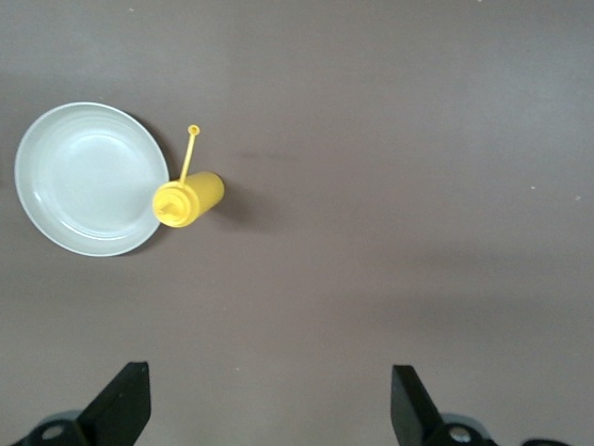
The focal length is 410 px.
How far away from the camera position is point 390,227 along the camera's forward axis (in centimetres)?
56.2

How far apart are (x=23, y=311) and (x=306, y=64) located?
0.525m

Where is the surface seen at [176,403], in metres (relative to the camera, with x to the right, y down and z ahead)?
(-0.182, 0.273, 0.621)

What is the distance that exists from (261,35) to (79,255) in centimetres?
38.6

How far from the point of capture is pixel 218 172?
1.799 ft

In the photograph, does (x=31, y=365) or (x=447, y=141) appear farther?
(x=31, y=365)

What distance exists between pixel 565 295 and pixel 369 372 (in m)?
0.303

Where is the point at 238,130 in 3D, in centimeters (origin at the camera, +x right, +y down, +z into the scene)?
(-7.6, -12.0, 53.7)

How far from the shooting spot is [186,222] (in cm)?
41.3

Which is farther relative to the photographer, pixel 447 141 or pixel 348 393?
pixel 348 393

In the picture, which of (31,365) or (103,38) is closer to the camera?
(103,38)

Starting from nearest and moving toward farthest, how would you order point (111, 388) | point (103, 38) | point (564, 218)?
point (111, 388)
point (103, 38)
point (564, 218)

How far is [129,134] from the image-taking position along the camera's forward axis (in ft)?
1.743

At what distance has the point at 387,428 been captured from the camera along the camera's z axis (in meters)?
0.627

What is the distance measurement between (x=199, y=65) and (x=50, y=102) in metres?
0.201

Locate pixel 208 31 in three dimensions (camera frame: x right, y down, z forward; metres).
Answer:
(-0.110, -0.239, 0.514)

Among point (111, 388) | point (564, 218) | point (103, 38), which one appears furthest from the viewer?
point (564, 218)

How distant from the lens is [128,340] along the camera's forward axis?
600 mm

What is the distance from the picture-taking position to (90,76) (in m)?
0.526

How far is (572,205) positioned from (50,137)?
0.698 metres

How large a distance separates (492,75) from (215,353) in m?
0.535

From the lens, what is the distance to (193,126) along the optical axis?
51.5 cm

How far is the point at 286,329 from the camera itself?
0.594 metres
